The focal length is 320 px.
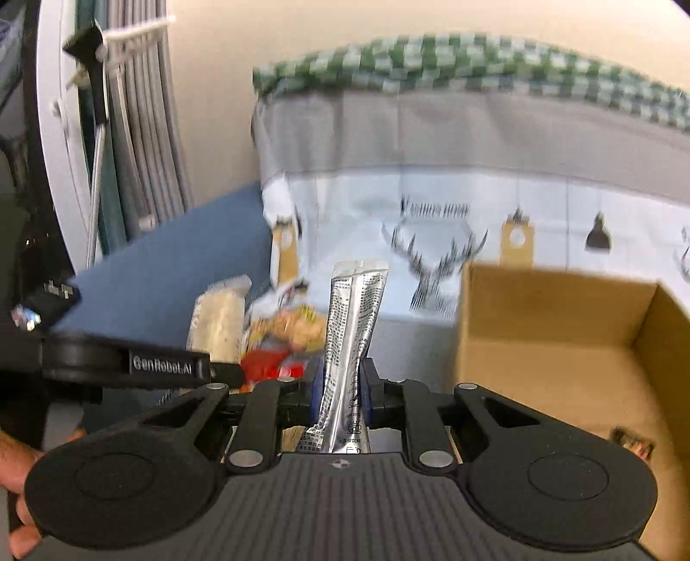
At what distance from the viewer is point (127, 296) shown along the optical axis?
0.293m

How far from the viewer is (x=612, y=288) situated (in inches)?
11.06

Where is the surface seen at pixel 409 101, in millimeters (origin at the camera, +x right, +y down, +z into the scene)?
(124, -342, 510)

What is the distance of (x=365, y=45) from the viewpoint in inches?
24.30

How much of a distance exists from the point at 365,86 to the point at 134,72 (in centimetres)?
67.6

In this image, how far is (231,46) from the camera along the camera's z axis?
0.682m

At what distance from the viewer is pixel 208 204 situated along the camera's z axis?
55.2 cm

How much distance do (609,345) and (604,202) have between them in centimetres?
28.8

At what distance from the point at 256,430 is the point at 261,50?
3.052 ft

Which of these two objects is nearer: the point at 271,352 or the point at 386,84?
the point at 271,352

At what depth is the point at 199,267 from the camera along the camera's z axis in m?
0.389

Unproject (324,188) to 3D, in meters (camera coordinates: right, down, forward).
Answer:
(-0.033, -0.192, 0.595)

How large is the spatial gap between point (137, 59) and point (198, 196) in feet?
1.664

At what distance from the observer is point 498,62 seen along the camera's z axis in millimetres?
432

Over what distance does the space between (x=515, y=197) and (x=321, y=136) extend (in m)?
0.378

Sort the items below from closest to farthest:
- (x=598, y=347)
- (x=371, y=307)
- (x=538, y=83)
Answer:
(x=371, y=307) → (x=598, y=347) → (x=538, y=83)

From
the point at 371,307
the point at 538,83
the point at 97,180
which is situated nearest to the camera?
the point at 371,307

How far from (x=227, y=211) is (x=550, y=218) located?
0.562 metres

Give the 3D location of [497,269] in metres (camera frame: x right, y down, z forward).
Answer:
(0.172, -0.022, 0.326)

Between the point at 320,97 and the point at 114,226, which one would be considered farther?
the point at 114,226

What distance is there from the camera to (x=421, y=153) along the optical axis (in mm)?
530

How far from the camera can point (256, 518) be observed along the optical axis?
0.038 m

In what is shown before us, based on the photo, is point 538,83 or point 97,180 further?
point 97,180
